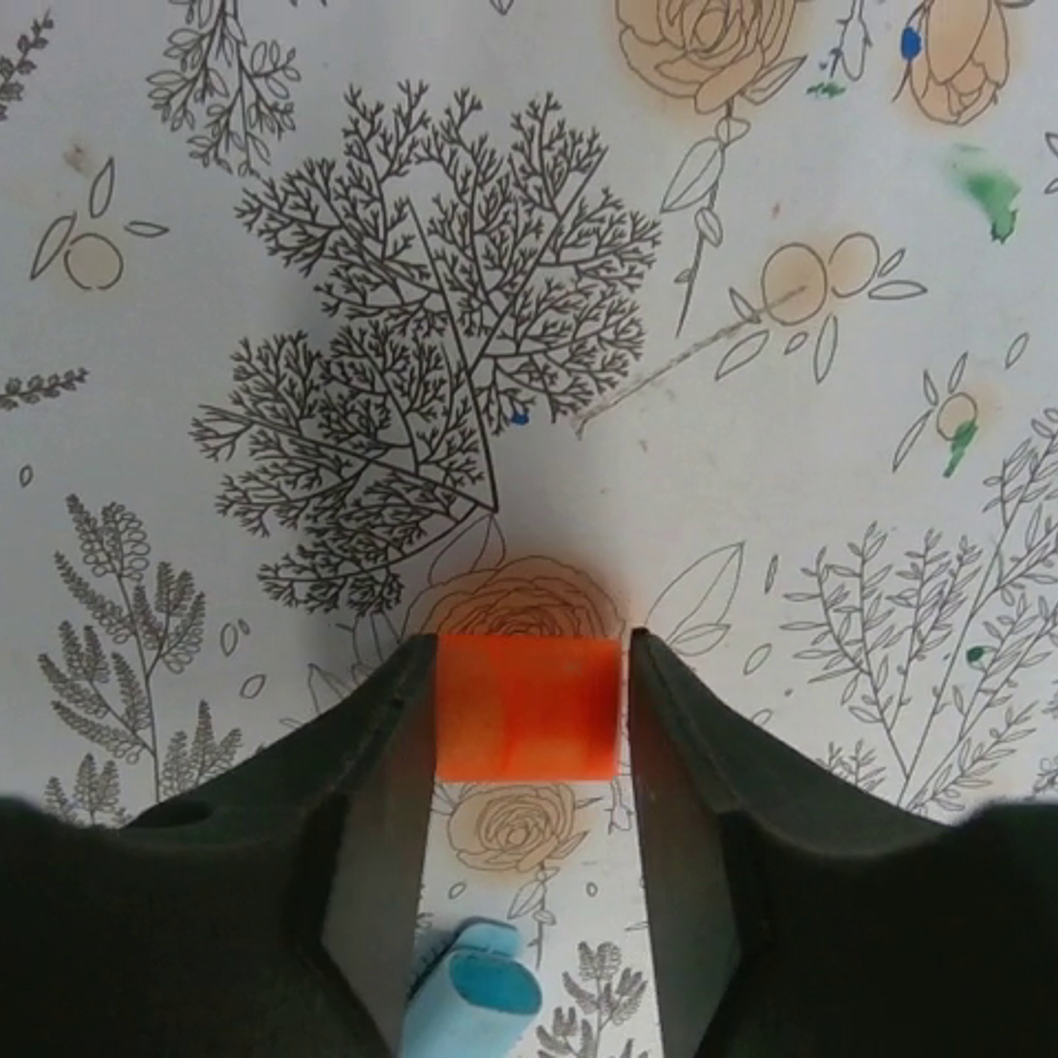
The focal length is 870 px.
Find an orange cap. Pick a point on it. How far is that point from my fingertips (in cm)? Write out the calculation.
Where the fingertips would meet: pixel (535, 650), depth: about 14.9 cm
Orange cap: pixel (525, 704), depth: about 14.0 cm
Forward = object depth - fingertip depth = 14.0 - 14.9 = -0.9 cm
Right of the fingertips: about -0.1 cm
Down from the fingertips: about 0.8 cm
Distance = sqrt(forward^2 + right^2 + down^2) = sqrt((-0.9)^2 + (-0.1)^2 + 0.8^2) = 1.2 cm
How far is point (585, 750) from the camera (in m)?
0.143
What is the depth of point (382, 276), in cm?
12.3
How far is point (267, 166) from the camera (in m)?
0.114
